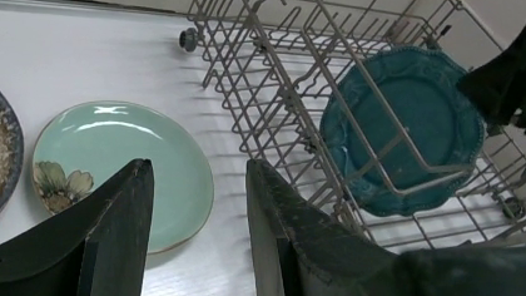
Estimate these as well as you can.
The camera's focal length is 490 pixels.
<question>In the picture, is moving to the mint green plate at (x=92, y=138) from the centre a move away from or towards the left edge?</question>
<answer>towards</answer>
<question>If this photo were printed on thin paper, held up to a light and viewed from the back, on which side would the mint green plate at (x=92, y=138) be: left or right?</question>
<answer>right</answer>
